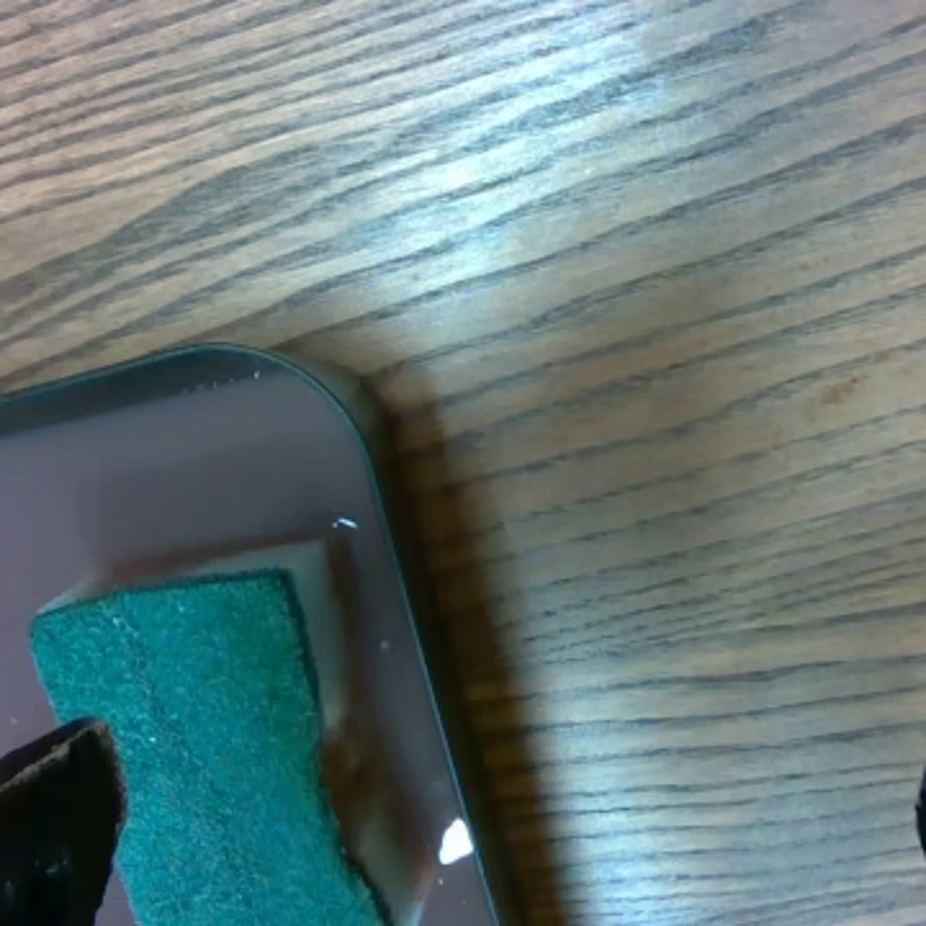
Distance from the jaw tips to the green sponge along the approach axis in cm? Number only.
5.6
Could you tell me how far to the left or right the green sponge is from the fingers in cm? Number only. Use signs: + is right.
-6.6
